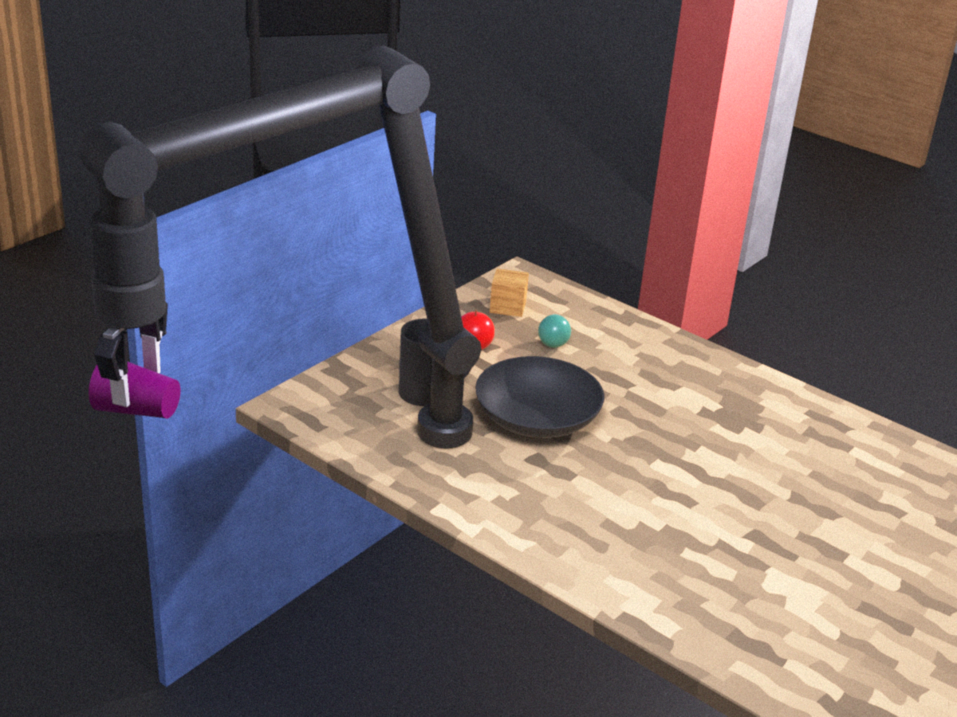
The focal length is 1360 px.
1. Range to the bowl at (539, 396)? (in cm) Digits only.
213
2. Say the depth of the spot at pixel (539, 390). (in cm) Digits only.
214
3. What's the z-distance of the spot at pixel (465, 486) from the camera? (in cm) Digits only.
194
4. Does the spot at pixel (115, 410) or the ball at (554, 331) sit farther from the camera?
ball at (554, 331)
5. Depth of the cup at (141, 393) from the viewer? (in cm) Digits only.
164
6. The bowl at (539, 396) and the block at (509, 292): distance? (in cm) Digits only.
26
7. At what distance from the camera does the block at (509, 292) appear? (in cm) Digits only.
233
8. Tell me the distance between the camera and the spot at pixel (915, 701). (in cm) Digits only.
164
